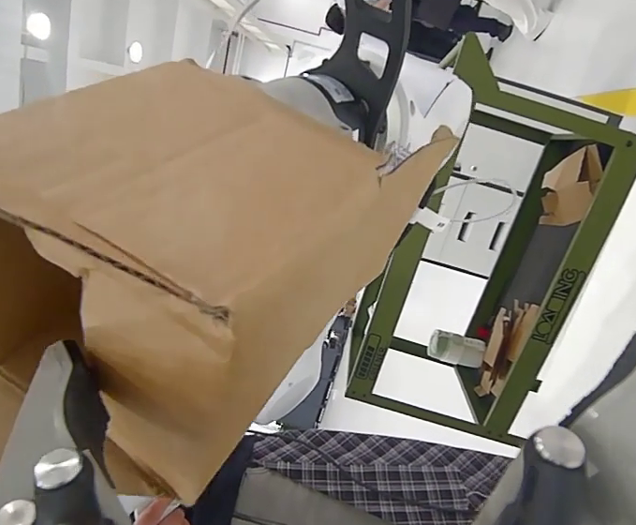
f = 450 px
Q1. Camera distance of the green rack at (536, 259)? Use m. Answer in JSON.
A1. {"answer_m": 1.031}

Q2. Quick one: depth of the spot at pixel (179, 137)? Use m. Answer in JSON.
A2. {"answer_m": 0.124}

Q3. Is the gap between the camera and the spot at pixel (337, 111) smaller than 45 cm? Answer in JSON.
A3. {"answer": true}

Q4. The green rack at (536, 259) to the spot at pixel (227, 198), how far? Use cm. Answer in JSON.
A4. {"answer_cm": 106.1}

